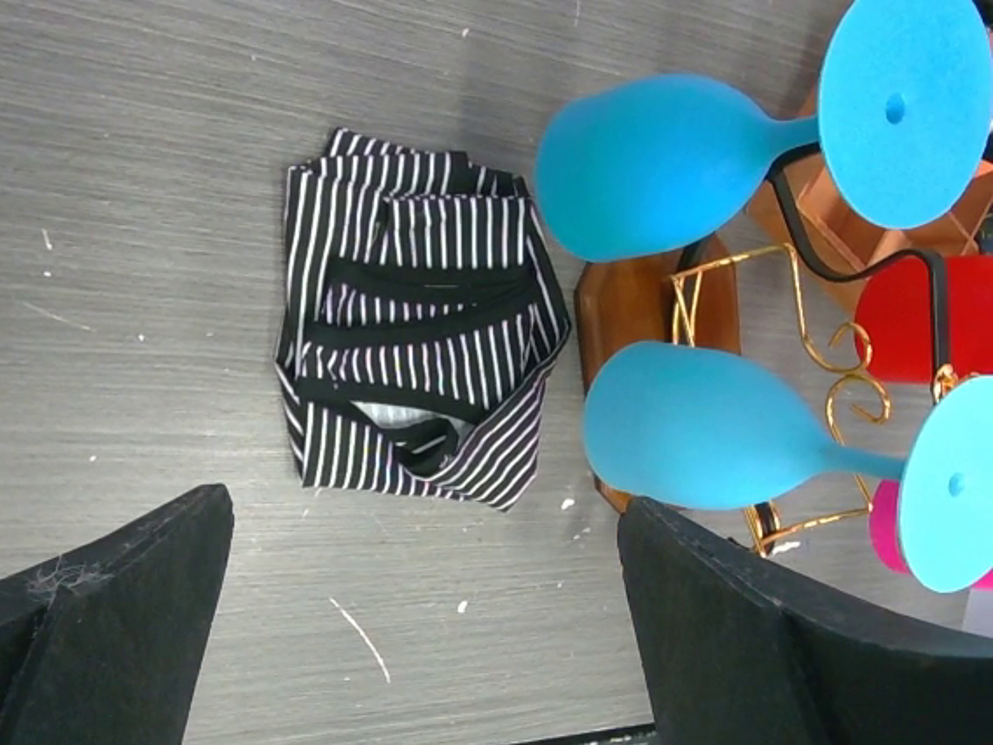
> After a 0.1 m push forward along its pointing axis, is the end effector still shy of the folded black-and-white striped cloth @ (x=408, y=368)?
yes
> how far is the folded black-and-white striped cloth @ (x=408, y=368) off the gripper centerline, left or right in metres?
0.014 m to the left
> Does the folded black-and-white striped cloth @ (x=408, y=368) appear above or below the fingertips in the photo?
above
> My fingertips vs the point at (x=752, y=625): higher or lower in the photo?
higher
